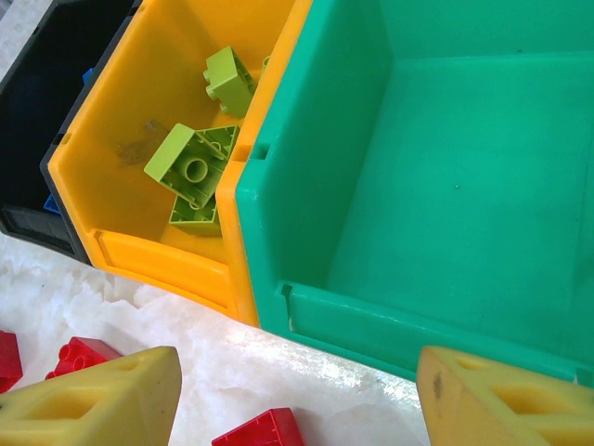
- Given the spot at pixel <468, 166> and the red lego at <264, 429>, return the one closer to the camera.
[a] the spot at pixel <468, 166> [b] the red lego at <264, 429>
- [b]
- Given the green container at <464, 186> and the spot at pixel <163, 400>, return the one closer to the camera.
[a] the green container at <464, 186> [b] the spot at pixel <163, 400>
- [b]
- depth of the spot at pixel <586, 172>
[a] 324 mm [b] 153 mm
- [b]
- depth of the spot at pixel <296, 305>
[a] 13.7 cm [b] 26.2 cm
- [a]
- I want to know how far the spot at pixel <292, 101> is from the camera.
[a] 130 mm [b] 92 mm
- [a]
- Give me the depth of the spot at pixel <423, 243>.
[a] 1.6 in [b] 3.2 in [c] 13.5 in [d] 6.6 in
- [d]
